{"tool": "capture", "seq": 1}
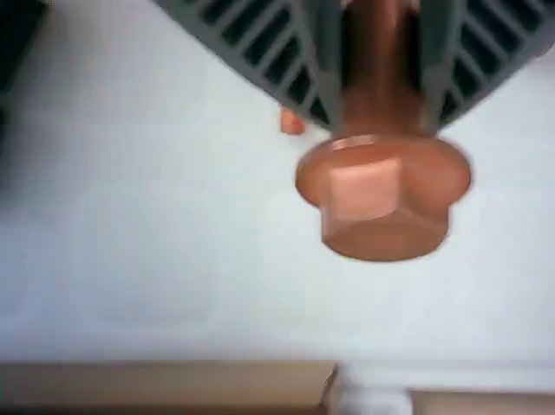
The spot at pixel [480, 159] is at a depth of 0.29 meters.
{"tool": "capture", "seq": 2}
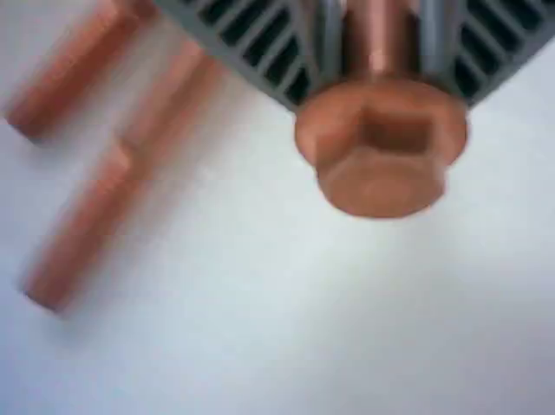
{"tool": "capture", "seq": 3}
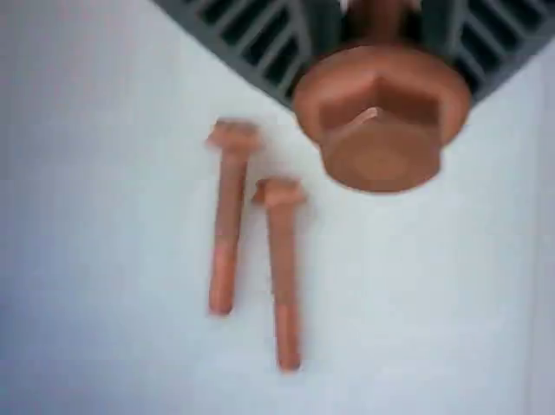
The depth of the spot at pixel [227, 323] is 0.28 meters.
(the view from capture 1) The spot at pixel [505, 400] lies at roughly 0.30 meters from the camera.
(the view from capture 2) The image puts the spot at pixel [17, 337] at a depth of 0.17 meters.
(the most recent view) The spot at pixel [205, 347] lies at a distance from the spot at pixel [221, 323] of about 0.02 meters.
